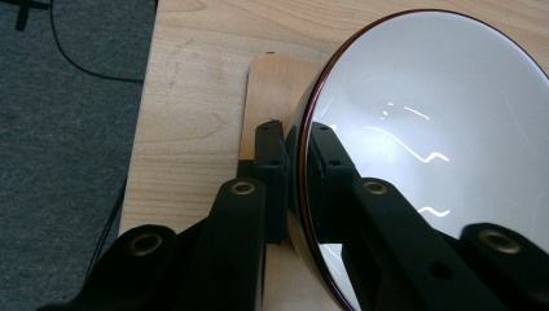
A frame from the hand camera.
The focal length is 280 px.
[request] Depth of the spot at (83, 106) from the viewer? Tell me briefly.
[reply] The distance between the lens and the spot at (83, 106) is 74.1 centimetres.
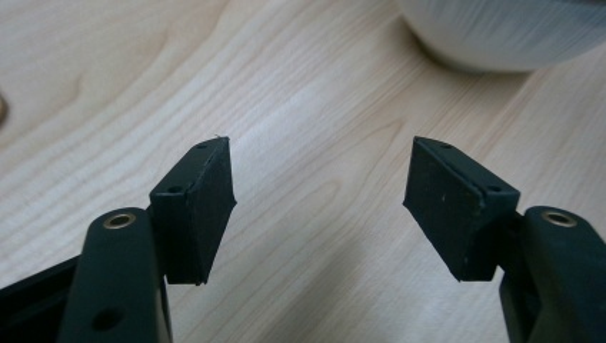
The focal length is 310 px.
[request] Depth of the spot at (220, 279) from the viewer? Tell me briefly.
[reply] The distance between the lens and the spot at (220, 279) is 12.2 centimetres.
